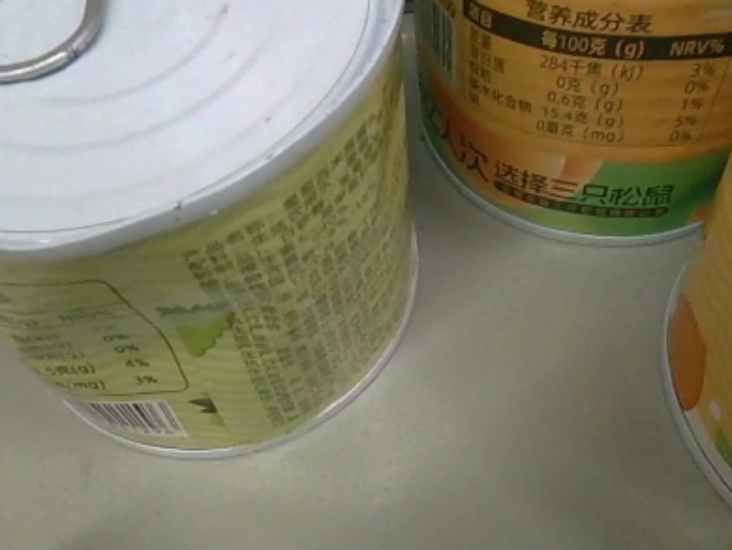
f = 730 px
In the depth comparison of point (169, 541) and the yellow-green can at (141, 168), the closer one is the yellow-green can at (141, 168).
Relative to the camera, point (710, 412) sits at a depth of 4 inches.
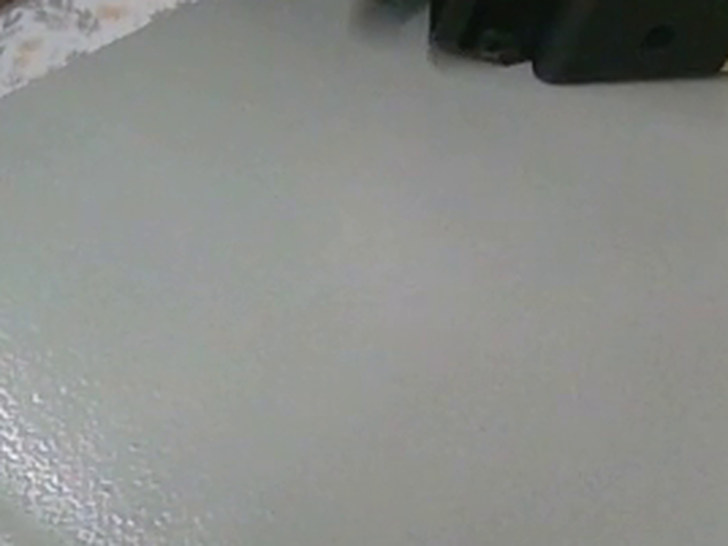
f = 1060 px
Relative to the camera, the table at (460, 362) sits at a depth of 6 inches.
